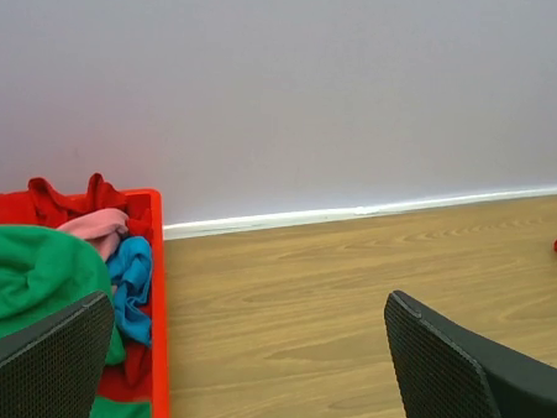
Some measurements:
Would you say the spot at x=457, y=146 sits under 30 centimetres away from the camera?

no

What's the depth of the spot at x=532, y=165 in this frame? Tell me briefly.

Around 81.9 centimetres.

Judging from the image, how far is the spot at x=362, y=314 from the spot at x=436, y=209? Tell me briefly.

Estimated: 27.7 centimetres.

